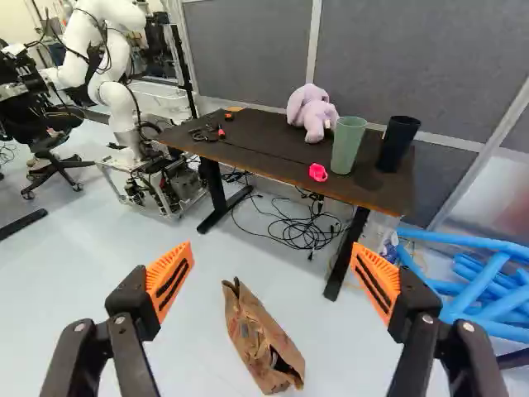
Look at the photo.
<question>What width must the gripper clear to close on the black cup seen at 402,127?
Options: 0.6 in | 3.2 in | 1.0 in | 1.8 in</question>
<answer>3.2 in</answer>
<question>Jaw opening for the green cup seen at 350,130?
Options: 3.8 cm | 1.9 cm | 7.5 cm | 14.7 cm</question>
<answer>7.5 cm</answer>
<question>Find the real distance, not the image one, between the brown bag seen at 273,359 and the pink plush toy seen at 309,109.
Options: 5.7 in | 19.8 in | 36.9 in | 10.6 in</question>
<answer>36.9 in</answer>
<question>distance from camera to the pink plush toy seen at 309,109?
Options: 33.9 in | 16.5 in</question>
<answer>33.9 in</answer>
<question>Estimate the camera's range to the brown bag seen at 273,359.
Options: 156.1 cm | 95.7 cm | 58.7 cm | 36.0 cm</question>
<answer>58.7 cm</answer>
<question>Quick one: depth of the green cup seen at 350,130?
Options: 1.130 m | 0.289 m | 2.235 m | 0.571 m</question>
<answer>0.571 m</answer>
